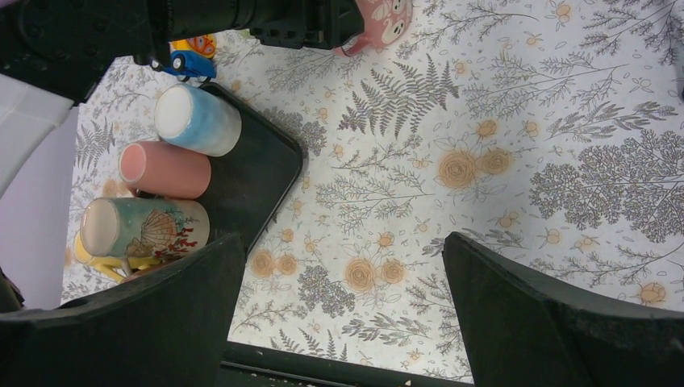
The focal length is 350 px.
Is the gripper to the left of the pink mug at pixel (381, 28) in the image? yes
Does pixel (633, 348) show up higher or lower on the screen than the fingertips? lower
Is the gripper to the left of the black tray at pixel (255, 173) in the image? no
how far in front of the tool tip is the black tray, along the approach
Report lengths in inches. 10.7 inches
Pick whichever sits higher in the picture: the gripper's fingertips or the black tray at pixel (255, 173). the black tray at pixel (255, 173)
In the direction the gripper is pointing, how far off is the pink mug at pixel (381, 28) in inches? 12.9 inches
